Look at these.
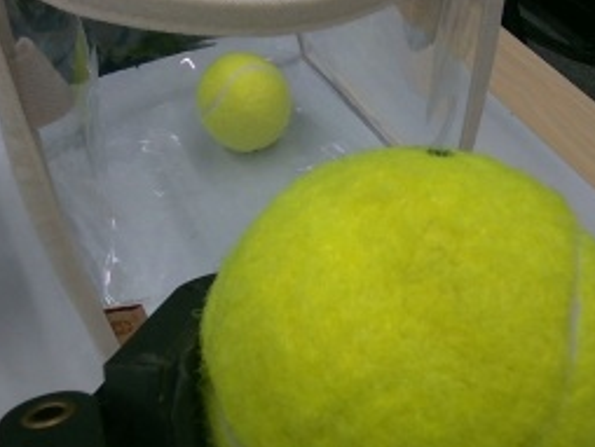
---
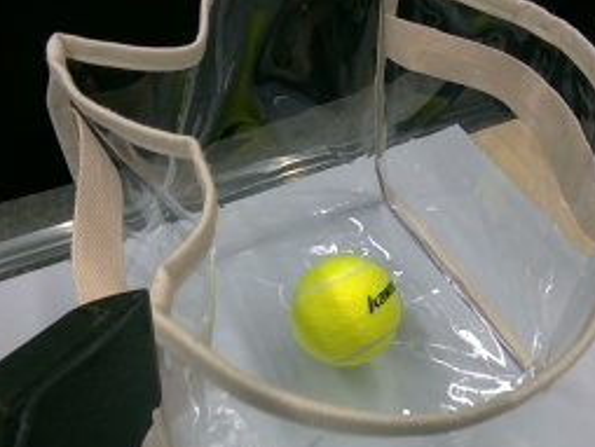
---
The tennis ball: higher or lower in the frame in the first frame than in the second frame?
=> Higher.
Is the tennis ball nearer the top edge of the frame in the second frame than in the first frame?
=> No.
